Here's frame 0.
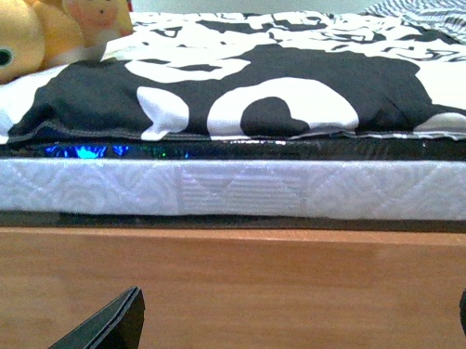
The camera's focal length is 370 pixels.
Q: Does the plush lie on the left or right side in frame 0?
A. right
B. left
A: B. left
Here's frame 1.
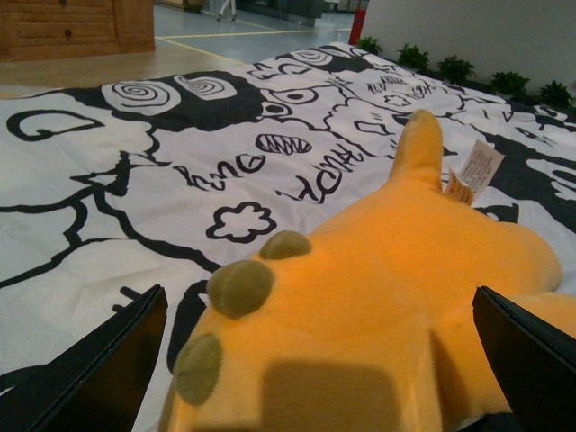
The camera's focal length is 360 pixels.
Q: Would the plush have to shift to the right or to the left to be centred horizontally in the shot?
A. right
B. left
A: B. left
